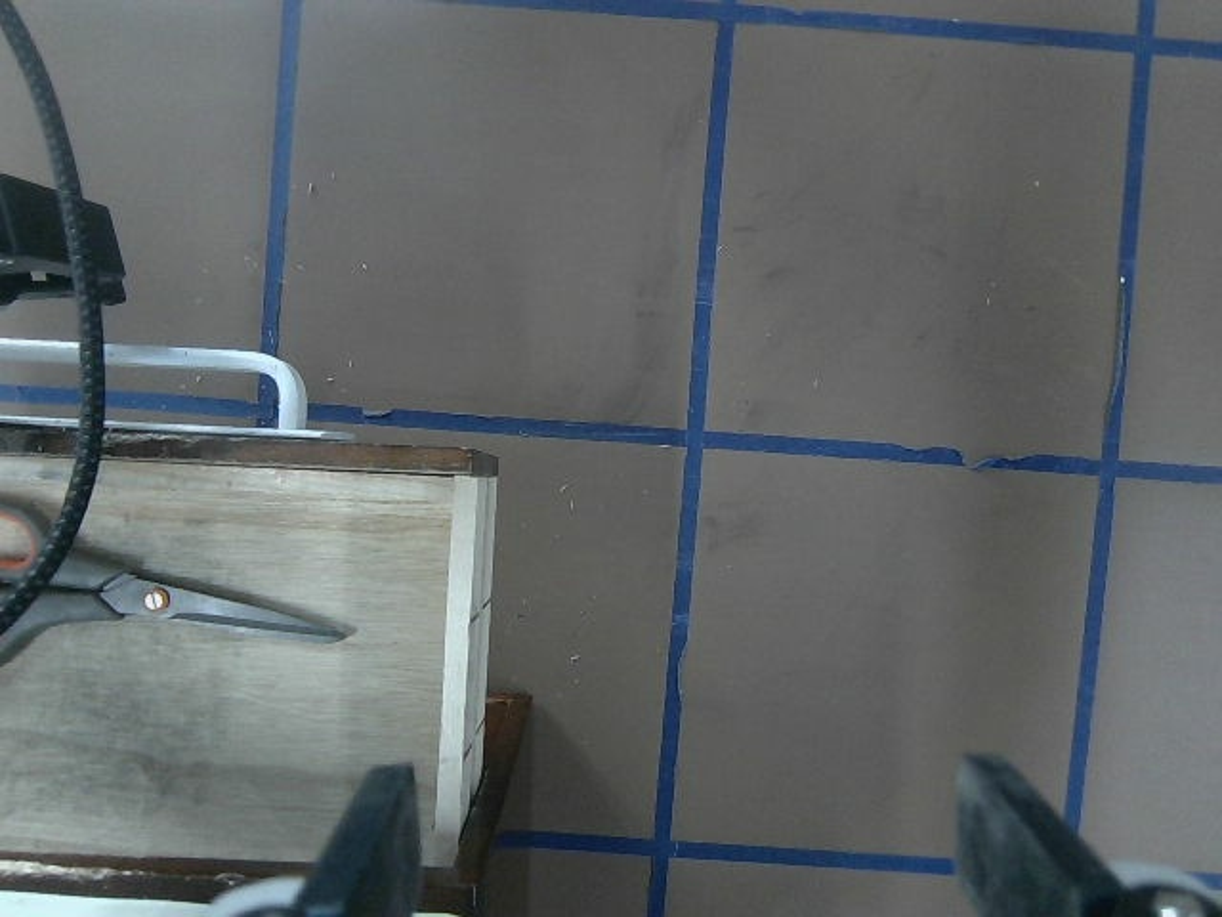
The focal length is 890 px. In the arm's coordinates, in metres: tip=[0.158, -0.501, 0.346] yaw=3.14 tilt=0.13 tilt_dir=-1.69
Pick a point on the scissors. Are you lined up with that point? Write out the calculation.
Scissors: at (90, 587)
Spot straight below the gripper: (633, 576)
Offset right in the image ~ -0.231 m
Offset up in the image ~ 0.016 m
Image right, in the arm's axes = (cos(yaw), sin(yaw)) = (cos(3.14), sin(3.14)) = (-1.000, 0.002)
Image up, in the arm's axes = (-sin(yaw), cos(yaw)) = (-0.002, -1.000)
Move = offset right * image right + offset up * image up = -0.231 * (-1.000, 0.002) + 0.016 * (-0.002, -1.000) = (0.231, -0.016) m
Target = tip + move = (0.158, -0.501) + (0.231, -0.016) = (0.389, -0.517) m
Distance to move = sqrt(0.231**2 + (-0.016)**2) = 0.232 m
Lined up (within 0.02 m)? 0.232 >= 0.02, so no
